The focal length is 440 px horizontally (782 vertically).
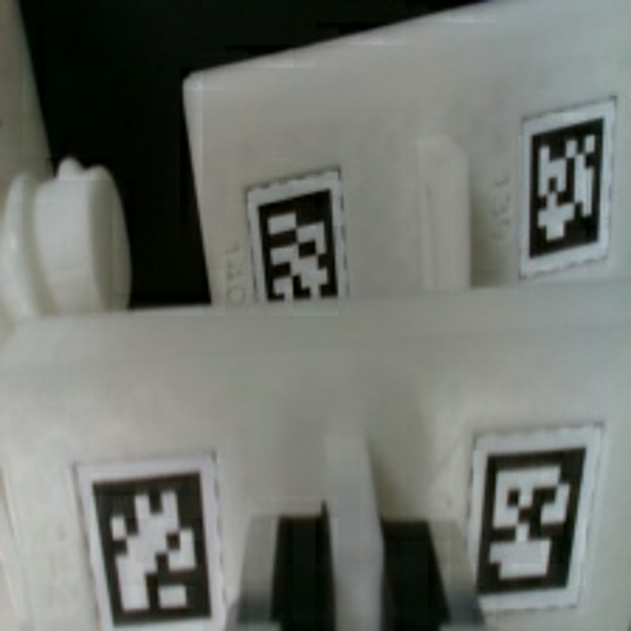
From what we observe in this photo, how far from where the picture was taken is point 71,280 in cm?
9.3

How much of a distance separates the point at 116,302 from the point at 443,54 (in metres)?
0.087

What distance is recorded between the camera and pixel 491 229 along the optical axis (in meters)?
0.123

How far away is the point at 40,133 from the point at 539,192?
0.448 feet

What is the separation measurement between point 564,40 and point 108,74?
121mm

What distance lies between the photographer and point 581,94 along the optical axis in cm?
11.8

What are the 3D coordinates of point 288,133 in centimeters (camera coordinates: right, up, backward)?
(-0.8, 2.6, -11.5)

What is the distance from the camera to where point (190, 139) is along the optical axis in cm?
11.5

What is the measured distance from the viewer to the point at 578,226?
0.411 ft

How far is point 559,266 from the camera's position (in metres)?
0.127

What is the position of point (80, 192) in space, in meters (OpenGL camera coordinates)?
(-0.051, 0.014, -0.095)

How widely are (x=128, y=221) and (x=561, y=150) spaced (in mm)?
122

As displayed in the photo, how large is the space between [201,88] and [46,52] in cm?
4.4

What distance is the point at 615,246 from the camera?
127mm

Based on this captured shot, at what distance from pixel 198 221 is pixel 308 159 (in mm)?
36

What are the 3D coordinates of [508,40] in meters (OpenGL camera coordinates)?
(0.048, 0.039, -0.114)

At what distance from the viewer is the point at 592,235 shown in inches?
4.96

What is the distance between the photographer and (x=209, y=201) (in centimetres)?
11.8
